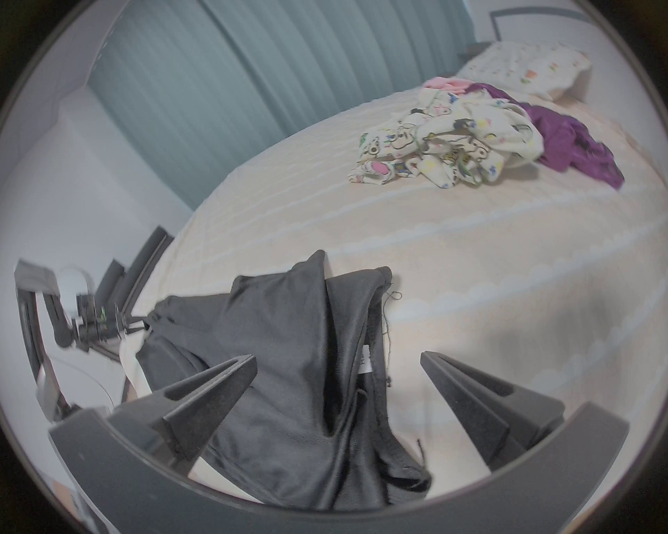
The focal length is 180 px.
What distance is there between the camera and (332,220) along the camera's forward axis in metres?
0.244

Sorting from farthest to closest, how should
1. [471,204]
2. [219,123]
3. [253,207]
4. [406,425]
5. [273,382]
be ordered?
1. [219,123]
2. [253,207]
3. [471,204]
4. [273,382]
5. [406,425]

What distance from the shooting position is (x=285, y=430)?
107 mm

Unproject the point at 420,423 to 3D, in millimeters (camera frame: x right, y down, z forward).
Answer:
(57, 102, 88)

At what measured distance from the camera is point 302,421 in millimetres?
110

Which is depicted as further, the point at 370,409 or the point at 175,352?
the point at 175,352

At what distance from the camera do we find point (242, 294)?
8.75 inches

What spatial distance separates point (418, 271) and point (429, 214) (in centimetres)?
7.3

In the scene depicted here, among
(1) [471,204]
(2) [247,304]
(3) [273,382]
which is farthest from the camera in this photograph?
(2) [247,304]

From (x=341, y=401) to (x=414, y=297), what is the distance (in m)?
0.098

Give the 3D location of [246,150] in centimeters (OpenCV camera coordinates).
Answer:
(-80.3, -107.4, 138.1)

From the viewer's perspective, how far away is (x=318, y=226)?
0.250 meters

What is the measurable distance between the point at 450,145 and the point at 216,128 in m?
1.919

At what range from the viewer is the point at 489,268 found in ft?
0.400

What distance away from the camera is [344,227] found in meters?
0.224

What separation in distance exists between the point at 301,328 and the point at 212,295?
7.92 inches

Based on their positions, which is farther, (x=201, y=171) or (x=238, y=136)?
(x=201, y=171)

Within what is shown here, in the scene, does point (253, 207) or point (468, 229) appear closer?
point (468, 229)

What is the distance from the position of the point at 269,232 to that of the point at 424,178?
259 mm

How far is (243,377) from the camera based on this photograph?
74mm

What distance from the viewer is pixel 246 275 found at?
0.857 feet

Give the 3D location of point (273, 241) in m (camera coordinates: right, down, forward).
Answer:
(-0.098, -0.042, 0.282)

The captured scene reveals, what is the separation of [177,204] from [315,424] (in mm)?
2827
